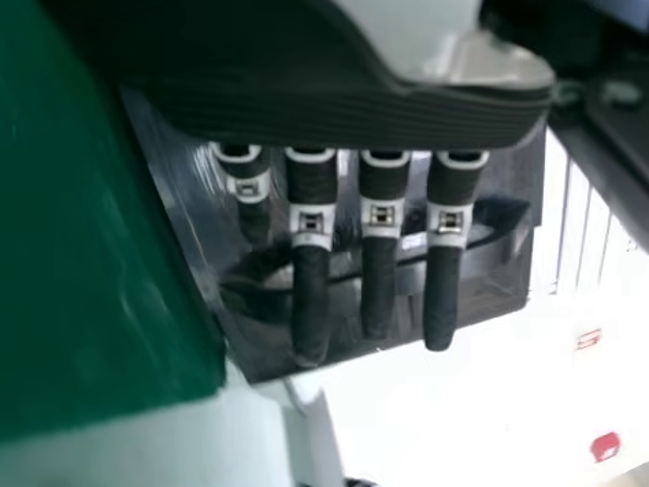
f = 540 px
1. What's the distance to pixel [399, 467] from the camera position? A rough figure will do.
51 in or so.
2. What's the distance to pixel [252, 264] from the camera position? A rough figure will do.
13 in or so.
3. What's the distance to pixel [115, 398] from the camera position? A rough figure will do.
8 in or so.
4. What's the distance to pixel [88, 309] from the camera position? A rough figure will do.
8 in or so.
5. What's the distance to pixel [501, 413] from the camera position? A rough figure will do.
50 in or so.
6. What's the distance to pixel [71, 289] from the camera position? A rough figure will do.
7 in or so.
